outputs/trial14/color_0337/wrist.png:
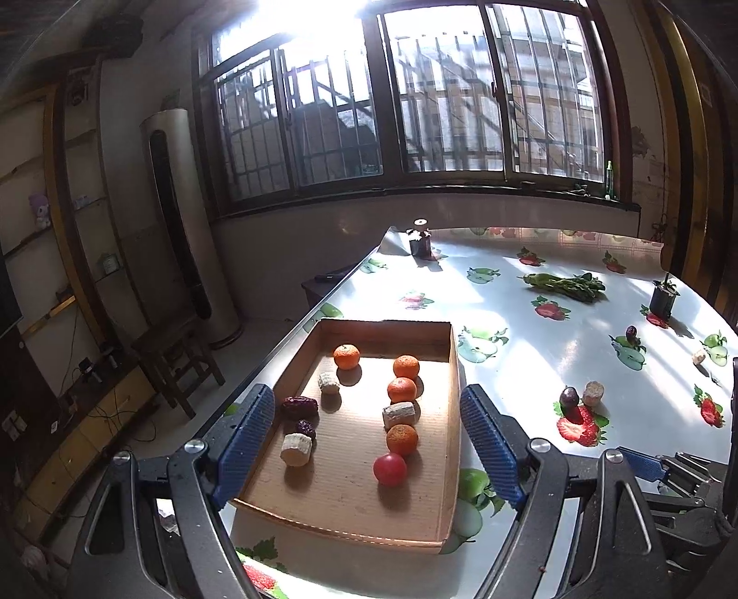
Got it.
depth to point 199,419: 1.24 meters
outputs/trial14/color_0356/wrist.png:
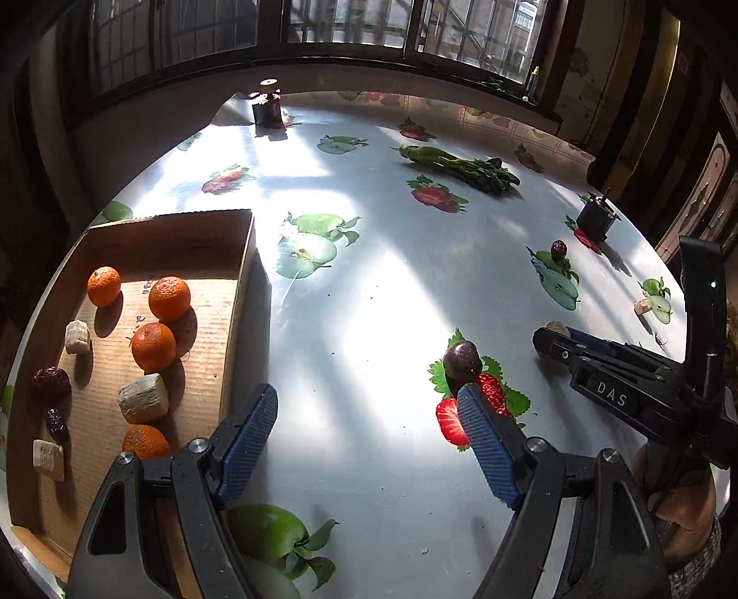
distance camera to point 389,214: 0.28 meters
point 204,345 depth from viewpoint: 0.17 meters
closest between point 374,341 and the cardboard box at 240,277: the cardboard box at 240,277
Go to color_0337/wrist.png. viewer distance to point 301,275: 1.77 meters
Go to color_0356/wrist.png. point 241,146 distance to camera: 0.37 meters
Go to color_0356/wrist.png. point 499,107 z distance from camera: 0.90 meters
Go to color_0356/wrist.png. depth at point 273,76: 0.83 meters
